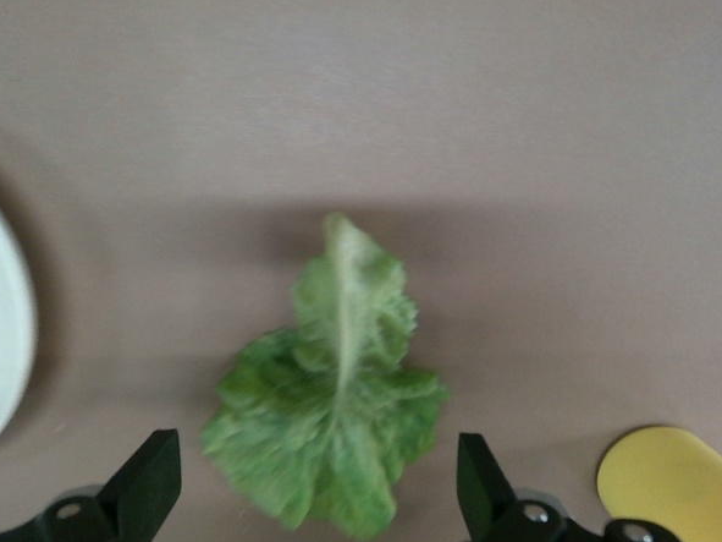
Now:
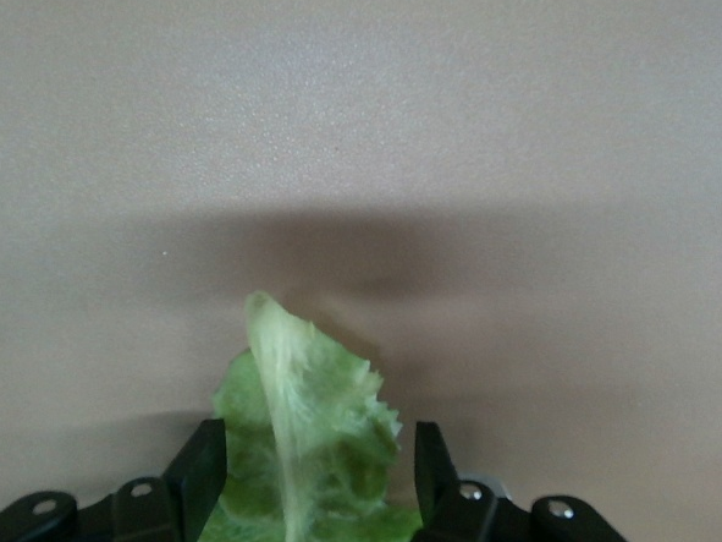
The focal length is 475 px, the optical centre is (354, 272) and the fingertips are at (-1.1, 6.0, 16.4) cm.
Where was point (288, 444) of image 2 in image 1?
[347, 312]
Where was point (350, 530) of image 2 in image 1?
[380, 378]
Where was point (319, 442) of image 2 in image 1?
[365, 314]
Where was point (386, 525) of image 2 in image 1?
[403, 378]
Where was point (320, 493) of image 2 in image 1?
[363, 351]
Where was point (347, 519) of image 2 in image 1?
[377, 373]
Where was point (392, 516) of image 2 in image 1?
[406, 374]
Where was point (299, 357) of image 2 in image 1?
[359, 256]
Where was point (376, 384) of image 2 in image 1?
[403, 282]
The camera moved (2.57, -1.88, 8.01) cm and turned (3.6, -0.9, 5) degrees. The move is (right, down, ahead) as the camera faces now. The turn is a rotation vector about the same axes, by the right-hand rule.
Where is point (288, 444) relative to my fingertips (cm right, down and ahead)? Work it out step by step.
Same point in image 1: (347, 312)
Lens distortion: small
With the camera's turn undone = (347, 312) rotated by (-3.6, 0.9, -5) degrees = (359, 342)
Parallax in y = 342 − 444 = -102 px
Pixels from centre = 342 − 272 = 70 px
Depth = (focal length × move down − pixels from centre × move ahead) / parallax = (475 × (-1.88) − 70 × 8.01) / (-102) = (-893 − 560.7) / (-102) = -1453.7 / (-102) = 14.3 cm
Right of the camera = (x − centre x) × depth / focal length = (288 − 354) × 14.3 / 475 = -2.0 cm
Down from the camera = (y − centre y) × depth / focal length = (444 − 272) × 14.3 / 475 = 5.2 cm
From the fingertips = (right, down, depth) − fingertips = (-2.0, 5.2, 14.3) − (-1.1, 6.0, 16.4) = (-0.9, -0.8, -2.1) cm
Between the fingers? maybe
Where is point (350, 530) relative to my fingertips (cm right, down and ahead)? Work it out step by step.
Same point in image 1: (380, 378)
Lens distortion: small
With the camera's turn undone = (380, 378) rotated by (-3.6, 0.9, -5) degrees = (399, 407)
Parallax in y = 407 − 530 = -123 px
Pixels from centre = 407 − 272 = 135 px
Depth = (focal length × move down − pixels from centre × move ahead) / parallax = (475 × (-1.88) − 135 × 8.01) / (-123) = (-893 − 1081.35) / (-123) = -1974.35 / (-123) = 16.1 cm
Right of the camera = (x − centre x) × depth / focal length = (350 − 354) × 16.1 / 475 = -0.1 cm
Down from the camera = (y − centre y) × depth / focal length = (530 − 272) × 16.1 / 475 = 8.7 cm
From the fingertips = (right, down, depth) − fingertips = (-0.1, 8.7, 16.1) − (-1.1, 6.0, 16.4) = (1.0, 2.7, -0.3) cm
Between the fingers? no
